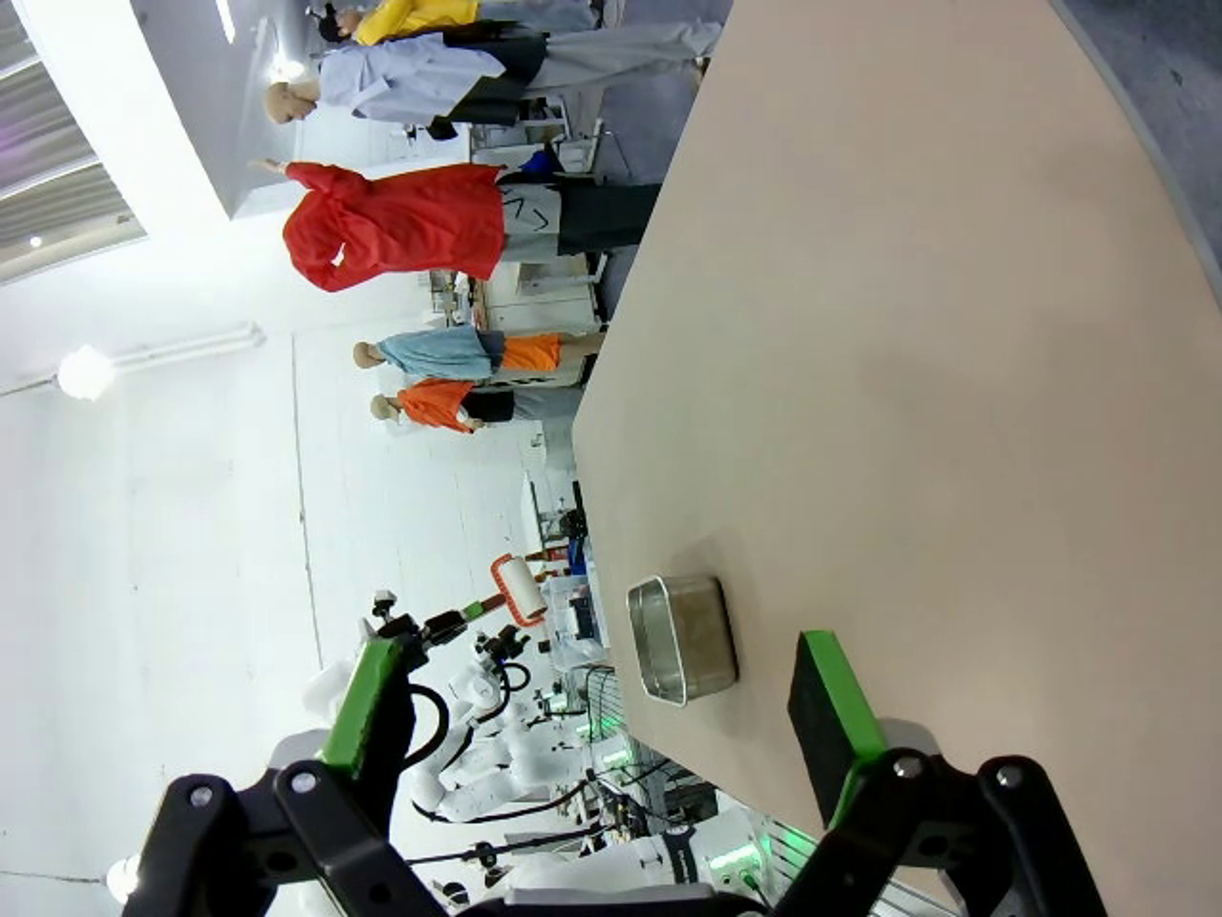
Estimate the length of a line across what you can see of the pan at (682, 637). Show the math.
Physical span ≈ 11.5 cm
Edges: (671, 578), (694, 700)
Span in the image = √((694 − 671)² + (700 − 578)²) = 124 px
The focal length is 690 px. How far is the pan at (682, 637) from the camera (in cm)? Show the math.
Depth = focal length × physical span ÷ span in the image = 690 × 11.5 ÷ 124 = 64.0 cm
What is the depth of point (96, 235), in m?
3.870
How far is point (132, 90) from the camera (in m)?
2.544
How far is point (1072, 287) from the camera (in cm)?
21.0
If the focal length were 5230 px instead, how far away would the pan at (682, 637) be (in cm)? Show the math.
Depth = focal length × physical span ÷ span in the image = 5230 × 11.5 ÷ 124 = 485.0 cm
